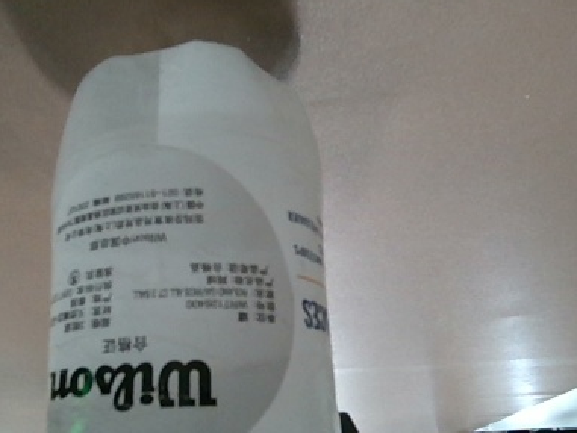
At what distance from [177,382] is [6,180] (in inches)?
5.89

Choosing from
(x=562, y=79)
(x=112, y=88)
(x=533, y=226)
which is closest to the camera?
(x=112, y=88)

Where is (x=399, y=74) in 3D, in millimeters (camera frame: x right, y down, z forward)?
(33, -43, 183)

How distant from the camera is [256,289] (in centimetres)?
11.6

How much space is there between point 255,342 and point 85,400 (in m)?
0.03

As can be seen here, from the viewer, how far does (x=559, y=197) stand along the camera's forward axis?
264 mm

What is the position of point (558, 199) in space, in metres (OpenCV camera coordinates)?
(0.117, -0.007, 0.265)

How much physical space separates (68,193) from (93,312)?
32mm

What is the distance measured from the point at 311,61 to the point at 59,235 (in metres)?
0.09

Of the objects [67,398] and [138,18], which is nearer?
[67,398]

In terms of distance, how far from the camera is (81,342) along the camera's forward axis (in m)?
0.11

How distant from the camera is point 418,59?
0.18 meters

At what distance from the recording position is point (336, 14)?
0.16 meters

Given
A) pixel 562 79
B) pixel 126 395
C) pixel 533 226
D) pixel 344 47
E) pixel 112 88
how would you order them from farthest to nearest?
1. pixel 533 226
2. pixel 562 79
3. pixel 344 47
4. pixel 112 88
5. pixel 126 395

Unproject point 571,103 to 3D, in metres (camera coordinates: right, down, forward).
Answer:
(0.094, -0.037, 0.203)

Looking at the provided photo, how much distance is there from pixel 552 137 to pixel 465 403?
0.63m

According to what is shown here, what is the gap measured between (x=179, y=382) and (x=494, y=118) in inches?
5.93

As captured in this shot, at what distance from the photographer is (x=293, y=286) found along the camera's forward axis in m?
0.12

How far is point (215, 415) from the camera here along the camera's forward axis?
104mm

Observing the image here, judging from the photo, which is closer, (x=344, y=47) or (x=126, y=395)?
(x=126, y=395)

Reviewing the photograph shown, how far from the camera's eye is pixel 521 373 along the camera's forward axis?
0.61 meters

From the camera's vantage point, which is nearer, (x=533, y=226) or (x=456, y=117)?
(x=456, y=117)

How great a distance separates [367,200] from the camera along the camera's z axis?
0.832 ft
